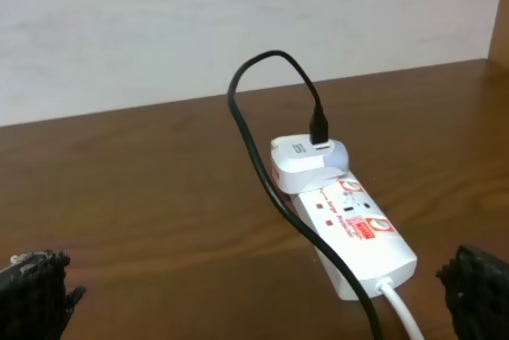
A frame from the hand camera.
sideways offset the white socket strip at [358, 225] vs gripper
In centimeters, please.
Answer: Roughly 8.8 cm to the right.
Is the gripper going to be short of the white socket strip at [358, 225] even after moving 27 cm in the direction it points? True or false?
Answer: false
